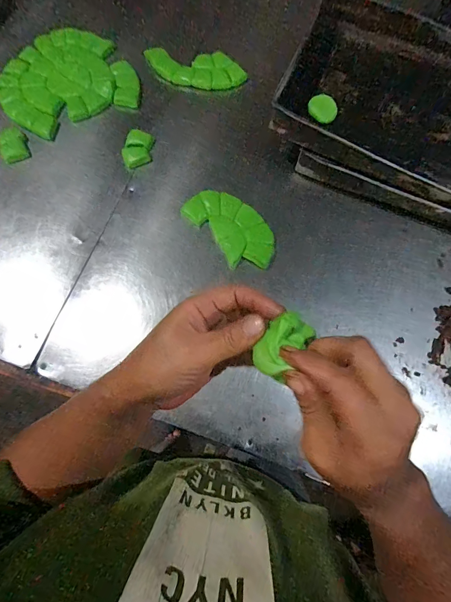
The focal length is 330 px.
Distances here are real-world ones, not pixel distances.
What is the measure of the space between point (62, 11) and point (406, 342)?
48.47 inches

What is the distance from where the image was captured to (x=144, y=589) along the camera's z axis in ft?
0.676

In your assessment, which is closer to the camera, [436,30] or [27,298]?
[27,298]

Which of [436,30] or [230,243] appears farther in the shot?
[436,30]

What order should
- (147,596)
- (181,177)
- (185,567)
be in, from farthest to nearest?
(181,177) > (185,567) > (147,596)

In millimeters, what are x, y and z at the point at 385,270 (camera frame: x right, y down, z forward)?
(328, -61, 677)

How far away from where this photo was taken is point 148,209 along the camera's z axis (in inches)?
27.20

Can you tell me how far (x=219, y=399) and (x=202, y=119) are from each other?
1.979ft

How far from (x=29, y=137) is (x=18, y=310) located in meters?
0.384

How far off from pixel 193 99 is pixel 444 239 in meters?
0.626

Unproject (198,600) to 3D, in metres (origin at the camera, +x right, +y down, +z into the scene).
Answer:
(-0.018, 0.193, 0.214)

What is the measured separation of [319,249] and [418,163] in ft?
0.841

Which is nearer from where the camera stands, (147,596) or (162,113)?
(147,596)

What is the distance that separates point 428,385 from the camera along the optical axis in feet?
1.950

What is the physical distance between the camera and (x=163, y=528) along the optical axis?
0.862 ft

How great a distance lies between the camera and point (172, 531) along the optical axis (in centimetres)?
26.7

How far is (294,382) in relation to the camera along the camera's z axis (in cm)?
20.7

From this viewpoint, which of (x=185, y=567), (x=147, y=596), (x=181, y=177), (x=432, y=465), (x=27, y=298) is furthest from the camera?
(x=181, y=177)

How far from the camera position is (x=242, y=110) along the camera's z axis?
731 millimetres

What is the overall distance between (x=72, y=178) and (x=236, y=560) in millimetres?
730

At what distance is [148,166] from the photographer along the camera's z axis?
718 mm

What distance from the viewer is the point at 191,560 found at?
24.5cm

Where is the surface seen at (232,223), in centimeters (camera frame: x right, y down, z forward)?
(1.5, -15.6, 66.3)
